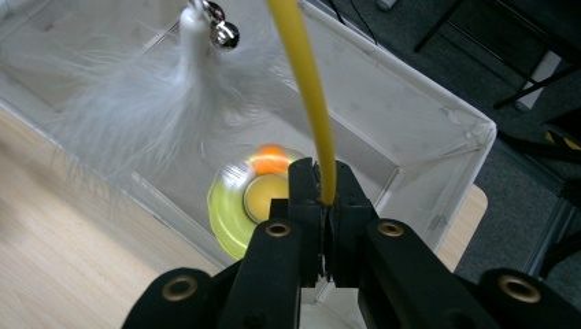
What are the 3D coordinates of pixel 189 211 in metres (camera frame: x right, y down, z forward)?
(-0.147, 0.070, 0.438)

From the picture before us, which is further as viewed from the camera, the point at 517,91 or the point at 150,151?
the point at 517,91

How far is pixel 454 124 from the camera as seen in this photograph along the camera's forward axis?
0.342 meters

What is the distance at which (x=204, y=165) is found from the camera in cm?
45.6

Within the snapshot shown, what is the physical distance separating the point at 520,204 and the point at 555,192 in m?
0.169

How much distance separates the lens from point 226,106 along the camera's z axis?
47.8 centimetres

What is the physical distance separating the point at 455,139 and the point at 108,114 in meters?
0.486

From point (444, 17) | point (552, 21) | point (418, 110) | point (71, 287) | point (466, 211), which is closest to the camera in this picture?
point (418, 110)

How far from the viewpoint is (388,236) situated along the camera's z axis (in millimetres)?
71

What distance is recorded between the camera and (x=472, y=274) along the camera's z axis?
1.061m

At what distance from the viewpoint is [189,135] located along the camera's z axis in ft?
1.515

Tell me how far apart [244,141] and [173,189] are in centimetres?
12.9

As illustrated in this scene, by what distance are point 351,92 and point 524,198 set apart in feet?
3.655

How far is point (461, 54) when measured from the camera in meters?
1.304

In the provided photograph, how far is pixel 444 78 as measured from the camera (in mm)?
1268

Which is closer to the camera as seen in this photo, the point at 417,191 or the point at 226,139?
the point at 417,191

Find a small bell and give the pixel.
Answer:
(222, 33)

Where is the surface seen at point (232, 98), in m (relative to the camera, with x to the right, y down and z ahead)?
(-0.093, -0.107, 0.482)
